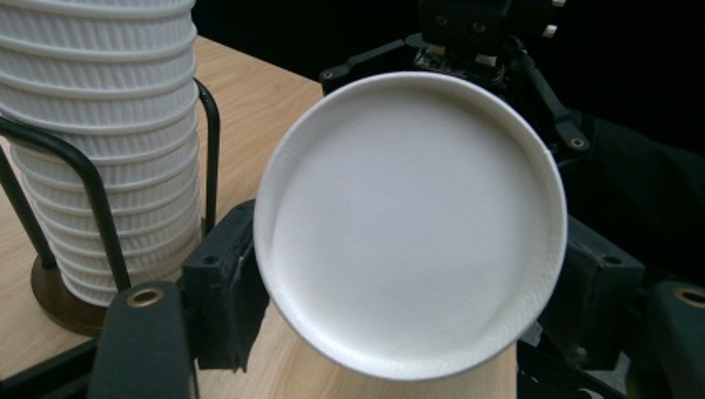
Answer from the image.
how far away is pixel x=320, y=241 from the camera in this shot
a: 3.1 centimetres b: 7.7 centimetres c: 4.9 centimetres d: 2.0 centimetres
Answer: b
Camera-wise, pixel x=552, y=330 or pixel x=602, y=147, which is closer?
a: pixel x=552, y=330 b: pixel x=602, y=147
Answer: a
What's the 3D distance pixel x=221, y=301 to pixel x=552, y=330?
a: 7.1 centimetres b: 2.2 centimetres c: 4.0 centimetres
Answer: a
please estimate depth for pixel x=507, y=152
a: 7.3 centimetres b: 11.2 centimetres
Answer: a
Give the depth of pixel x=221, y=301 relative to the camera.
a: 7.0 centimetres b: 4.5 centimetres
Answer: a
distance from camera to pixel x=574, y=263?
a: 1.1 centimetres b: 3.9 centimetres c: 2.0 centimetres d: 7.4 centimetres
Answer: d
camera to pixel x=330, y=303 distance pls
a: 23.3 centimetres b: 13.4 centimetres c: 7.6 centimetres
Answer: c
